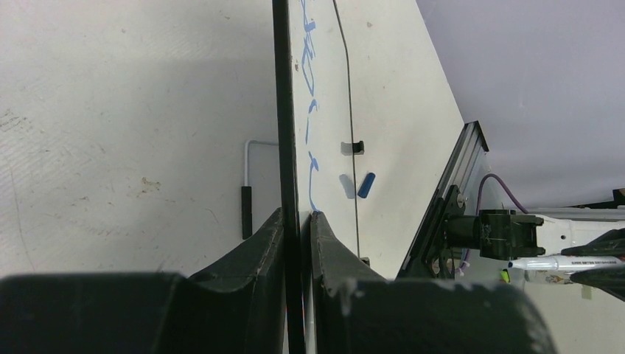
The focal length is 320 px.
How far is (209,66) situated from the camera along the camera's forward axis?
12.01 inches

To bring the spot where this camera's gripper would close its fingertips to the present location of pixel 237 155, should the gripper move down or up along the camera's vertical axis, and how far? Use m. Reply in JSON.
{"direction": "up", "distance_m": 0.042}

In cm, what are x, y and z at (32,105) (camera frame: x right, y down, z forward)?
(-19.0, -5.1, 21.5)

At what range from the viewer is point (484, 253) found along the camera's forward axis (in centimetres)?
52.8

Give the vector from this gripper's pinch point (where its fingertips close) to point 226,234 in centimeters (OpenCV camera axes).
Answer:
(-7.6, 3.4, 15.7)

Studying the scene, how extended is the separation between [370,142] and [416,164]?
13.7 cm

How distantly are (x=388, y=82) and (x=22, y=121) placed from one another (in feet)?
1.495

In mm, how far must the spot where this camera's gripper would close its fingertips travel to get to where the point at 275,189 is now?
202

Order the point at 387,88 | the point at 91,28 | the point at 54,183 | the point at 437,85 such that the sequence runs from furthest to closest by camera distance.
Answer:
1. the point at 437,85
2. the point at 387,88
3. the point at 91,28
4. the point at 54,183

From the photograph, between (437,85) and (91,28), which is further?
(437,85)

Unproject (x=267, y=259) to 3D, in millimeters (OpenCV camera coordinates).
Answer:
(-12, 22, 89)

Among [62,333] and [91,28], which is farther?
[91,28]

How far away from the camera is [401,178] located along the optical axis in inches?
20.62

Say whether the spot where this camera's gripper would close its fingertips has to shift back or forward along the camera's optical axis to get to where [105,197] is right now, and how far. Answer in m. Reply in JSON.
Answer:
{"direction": "forward", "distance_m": 0.091}

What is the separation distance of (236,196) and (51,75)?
17.0cm

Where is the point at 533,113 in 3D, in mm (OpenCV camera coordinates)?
(479, -144, 677)

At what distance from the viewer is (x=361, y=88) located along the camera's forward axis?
464mm

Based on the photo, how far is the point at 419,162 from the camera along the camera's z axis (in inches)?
22.37

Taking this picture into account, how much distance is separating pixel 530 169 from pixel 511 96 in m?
0.208

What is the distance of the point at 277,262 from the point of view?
0.099 metres

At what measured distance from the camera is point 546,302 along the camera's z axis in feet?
3.300

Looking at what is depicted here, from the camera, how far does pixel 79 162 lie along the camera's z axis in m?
0.231

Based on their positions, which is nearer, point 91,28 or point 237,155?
point 91,28

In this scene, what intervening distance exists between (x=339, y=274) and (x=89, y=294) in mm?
54

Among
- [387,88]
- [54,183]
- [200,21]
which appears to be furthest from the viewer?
[387,88]

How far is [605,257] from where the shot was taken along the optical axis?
0.221 m

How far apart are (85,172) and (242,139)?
13.9cm
